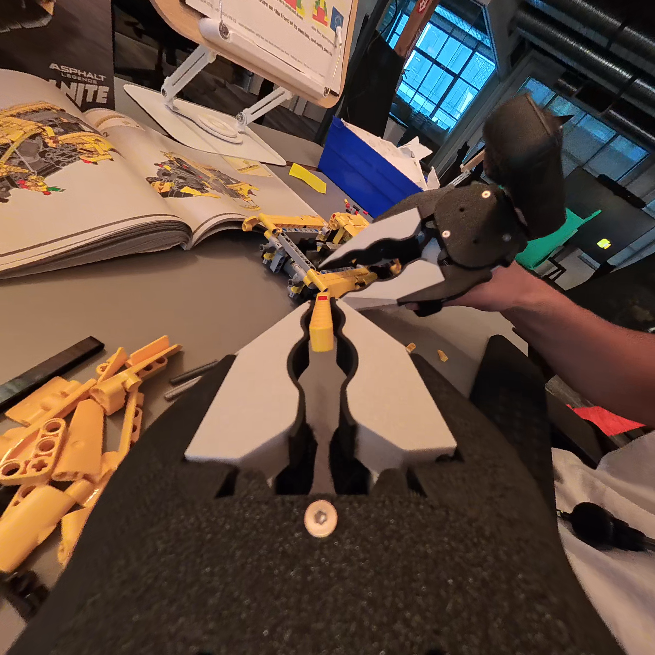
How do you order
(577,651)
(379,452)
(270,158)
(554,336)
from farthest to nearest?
(270,158)
(554,336)
(379,452)
(577,651)

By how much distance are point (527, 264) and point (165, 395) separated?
5.004 feet

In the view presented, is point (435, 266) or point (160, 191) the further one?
point (160, 191)

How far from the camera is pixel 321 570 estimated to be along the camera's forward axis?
44 millimetres

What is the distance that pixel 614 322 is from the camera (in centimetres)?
96.9

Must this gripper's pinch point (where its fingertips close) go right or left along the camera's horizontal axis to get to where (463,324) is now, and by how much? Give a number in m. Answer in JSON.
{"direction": "right", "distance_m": 0.229}

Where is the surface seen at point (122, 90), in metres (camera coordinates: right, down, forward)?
(-0.295, -0.342, 0.396)

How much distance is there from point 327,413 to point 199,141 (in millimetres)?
438

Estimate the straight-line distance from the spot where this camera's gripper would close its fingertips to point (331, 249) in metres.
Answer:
0.160

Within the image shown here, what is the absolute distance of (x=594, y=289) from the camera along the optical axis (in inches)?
45.48

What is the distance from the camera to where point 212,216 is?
0.825 ft

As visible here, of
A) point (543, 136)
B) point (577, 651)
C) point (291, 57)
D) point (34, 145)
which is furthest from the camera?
point (291, 57)

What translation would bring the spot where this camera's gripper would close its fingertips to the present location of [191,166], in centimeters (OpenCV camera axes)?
(-15.0, -16.3, 15.0)

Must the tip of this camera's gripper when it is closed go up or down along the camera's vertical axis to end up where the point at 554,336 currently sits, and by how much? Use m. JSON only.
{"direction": "down", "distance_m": 0.024}

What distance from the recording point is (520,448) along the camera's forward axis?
0.271 m

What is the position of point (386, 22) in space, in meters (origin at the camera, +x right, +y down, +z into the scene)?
(0.964, -5.020, 4.526)

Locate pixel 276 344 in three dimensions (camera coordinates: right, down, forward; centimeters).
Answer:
(-1.9, 0.6, 10.0)

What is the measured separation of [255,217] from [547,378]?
1.231 metres

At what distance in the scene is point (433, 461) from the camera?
0.064 m

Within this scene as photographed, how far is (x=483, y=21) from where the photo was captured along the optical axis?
431.3 cm

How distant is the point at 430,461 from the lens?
0.064 meters

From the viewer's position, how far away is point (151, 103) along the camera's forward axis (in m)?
0.409

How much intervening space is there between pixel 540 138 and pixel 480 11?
21.354ft

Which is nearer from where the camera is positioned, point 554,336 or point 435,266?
point 435,266

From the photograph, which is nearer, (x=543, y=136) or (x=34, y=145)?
(x=543, y=136)

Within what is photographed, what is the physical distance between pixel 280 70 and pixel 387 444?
1.610 feet

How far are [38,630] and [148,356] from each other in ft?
0.458
